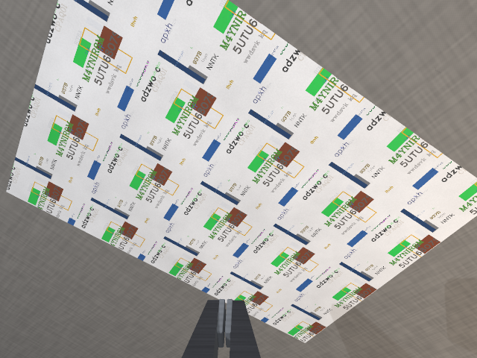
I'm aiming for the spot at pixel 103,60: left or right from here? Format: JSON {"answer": "left"}
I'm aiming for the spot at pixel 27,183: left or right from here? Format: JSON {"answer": "left"}
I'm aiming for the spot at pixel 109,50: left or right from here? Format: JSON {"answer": "left"}
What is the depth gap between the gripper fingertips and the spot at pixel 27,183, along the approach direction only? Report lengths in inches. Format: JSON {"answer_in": 5}
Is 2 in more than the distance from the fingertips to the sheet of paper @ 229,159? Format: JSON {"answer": false}
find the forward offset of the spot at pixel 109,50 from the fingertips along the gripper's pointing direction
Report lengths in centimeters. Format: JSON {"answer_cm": 12}
